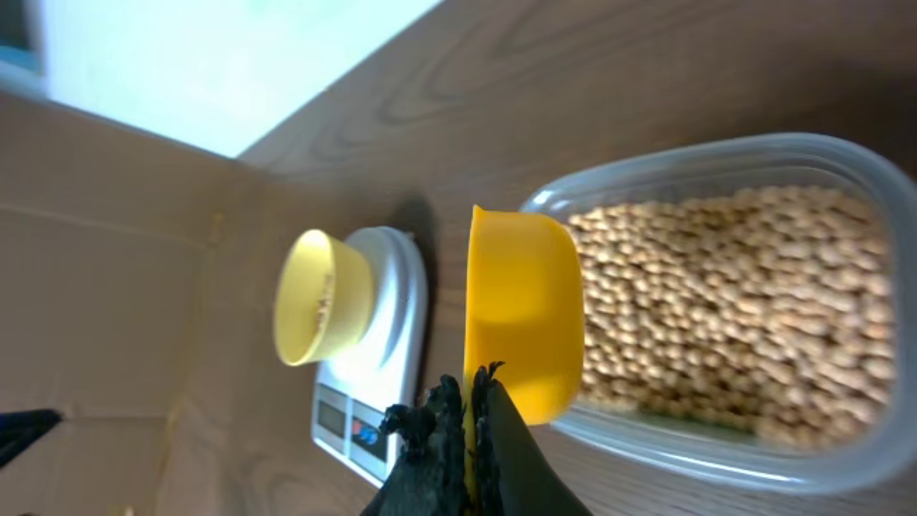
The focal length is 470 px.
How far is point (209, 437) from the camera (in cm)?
79.2
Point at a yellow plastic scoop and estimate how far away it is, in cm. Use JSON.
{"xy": [523, 323], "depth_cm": 11.9}
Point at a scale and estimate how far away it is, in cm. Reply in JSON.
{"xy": [367, 379], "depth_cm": 41.1}
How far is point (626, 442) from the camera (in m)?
0.180
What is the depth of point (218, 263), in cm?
100.7
